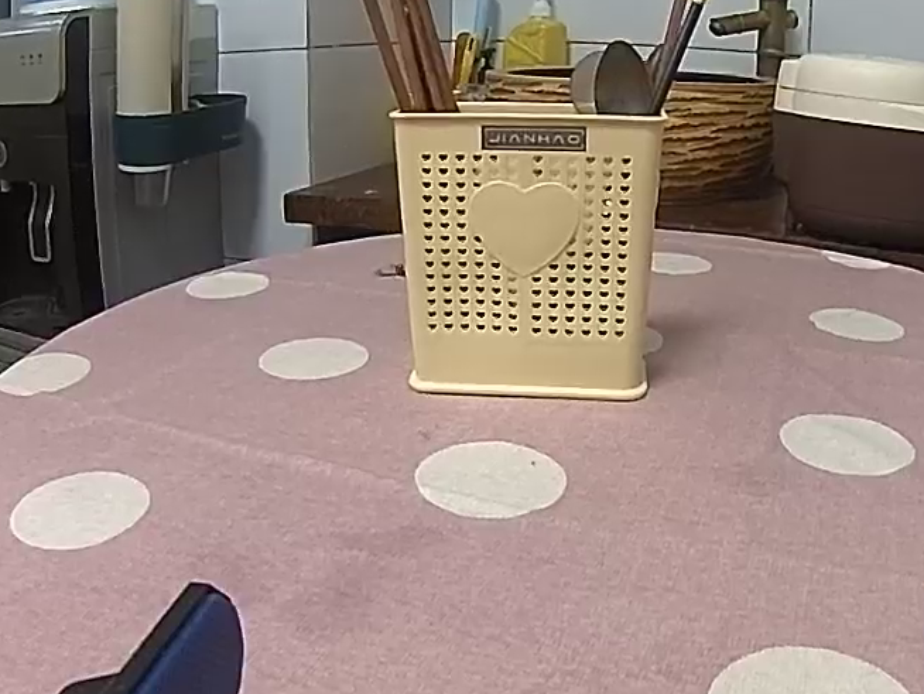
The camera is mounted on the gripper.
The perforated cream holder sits 45.6cm from the camera.
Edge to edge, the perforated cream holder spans 13.0cm.
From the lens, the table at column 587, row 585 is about 31.9cm away.
